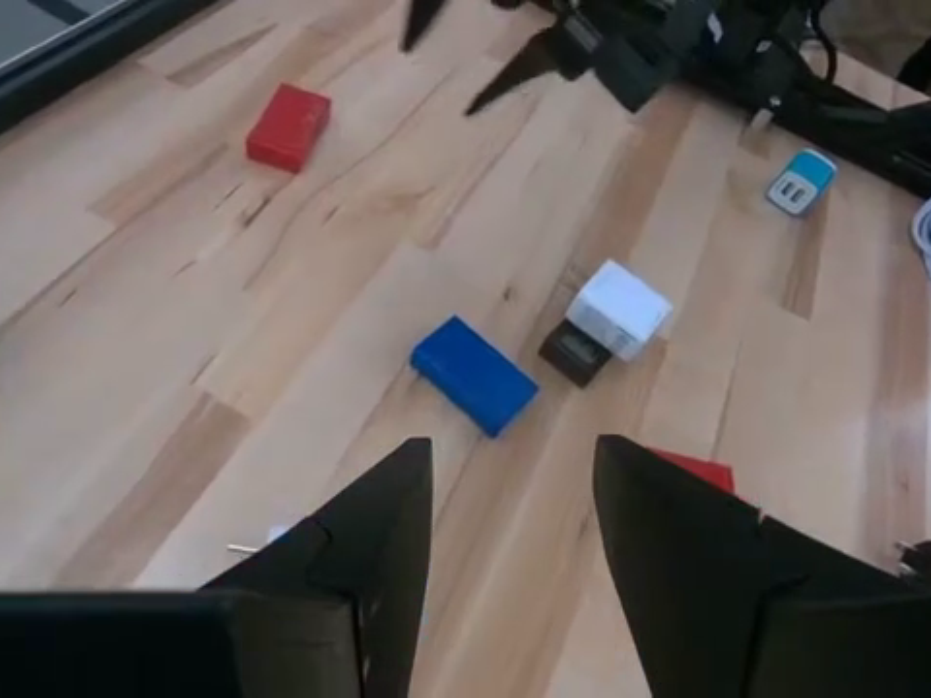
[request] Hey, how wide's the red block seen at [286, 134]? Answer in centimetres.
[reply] Edge to edge, the red block seen at [286, 134] spans 4 centimetres.
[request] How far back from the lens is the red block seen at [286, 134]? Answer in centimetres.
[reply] From the lens, the red block seen at [286, 134] is about 39 centimetres away.
